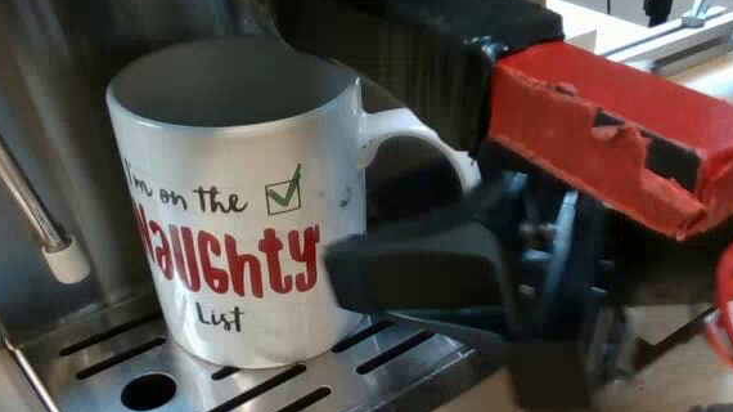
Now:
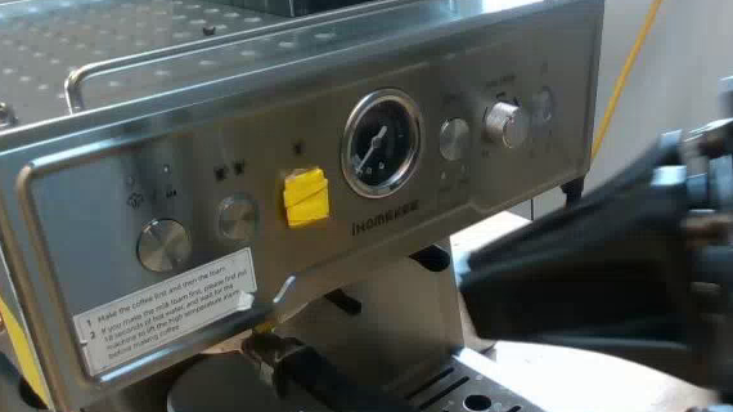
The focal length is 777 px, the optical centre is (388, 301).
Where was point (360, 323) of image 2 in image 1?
hidden
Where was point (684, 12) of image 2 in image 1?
out of view
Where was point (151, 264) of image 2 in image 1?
out of view
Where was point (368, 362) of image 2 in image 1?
hidden
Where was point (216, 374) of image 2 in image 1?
[195, 64]
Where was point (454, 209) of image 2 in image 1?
out of view
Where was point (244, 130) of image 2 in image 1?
out of view
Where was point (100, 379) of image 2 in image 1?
out of view
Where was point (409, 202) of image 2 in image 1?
out of view
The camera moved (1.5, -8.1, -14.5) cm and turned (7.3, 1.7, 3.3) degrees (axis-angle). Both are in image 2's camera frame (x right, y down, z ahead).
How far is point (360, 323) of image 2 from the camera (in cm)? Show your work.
Match in image 1: hidden, so can't triangulate
Depth by eye: about 50.9 cm
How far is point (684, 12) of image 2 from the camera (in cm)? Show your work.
Match in image 1: out of view, so can't triangulate
Depth by eye: about 140.4 cm
